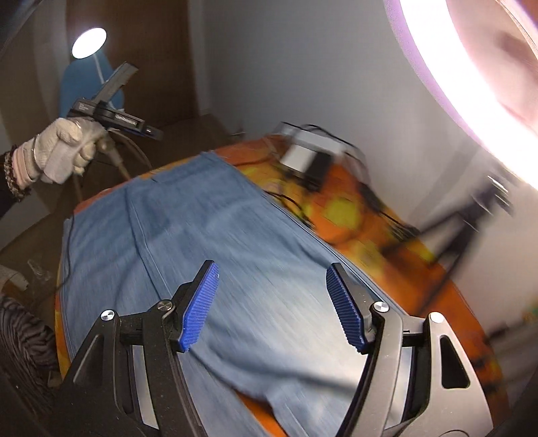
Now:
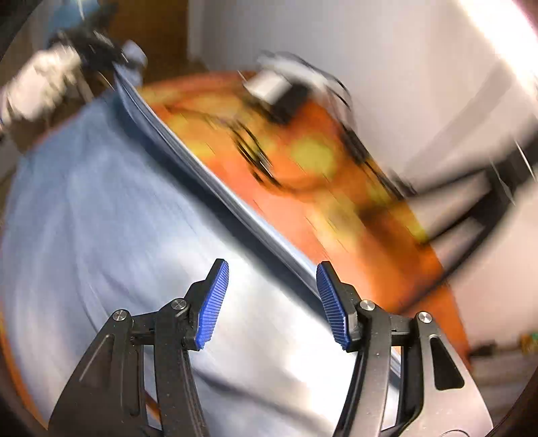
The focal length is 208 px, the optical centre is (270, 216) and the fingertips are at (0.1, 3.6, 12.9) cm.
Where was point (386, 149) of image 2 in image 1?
[396, 199]
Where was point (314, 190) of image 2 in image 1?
[347, 241]
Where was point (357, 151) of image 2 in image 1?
[374, 202]
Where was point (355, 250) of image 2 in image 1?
[381, 278]
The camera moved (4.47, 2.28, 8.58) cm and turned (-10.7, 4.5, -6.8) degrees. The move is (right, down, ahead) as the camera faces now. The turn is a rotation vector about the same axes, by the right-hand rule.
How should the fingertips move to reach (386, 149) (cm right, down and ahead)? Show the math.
Same point in image 1: (396, 199)
Lens distortion: too large to triangulate
Depth ≈ 27.3 cm
Right of the camera ≈ 17.9 cm
Down from the camera ≈ -10.3 cm
From the fingertips = (right, down, depth) − fingertips = (17.9, -10.3, 27.3) − (0.1, 3.6, 12.9) = (17.8, -13.9, 14.4) cm
If I closed now, would that point be between the fingertips? no
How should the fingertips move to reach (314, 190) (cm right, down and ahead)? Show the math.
Same point in image 1: (347, 241)
Lens distortion: too large to triangulate
Depth ≈ 23.3 cm
Right of the camera = (x − centre x) × depth / focal length = (314 − 270) × 23.3 / 208 = 4.9 cm
Down from the camera = (y − centre y) × depth / focal length = (190 − 216) × 23.3 / 208 = -2.9 cm
From the fingertips = (right, down, depth) − fingertips = (4.9, -2.9, 23.3) − (0.1, 3.6, 12.9) = (4.8, -6.5, 10.4) cm
If I closed now, would that point be between the fingertips? no
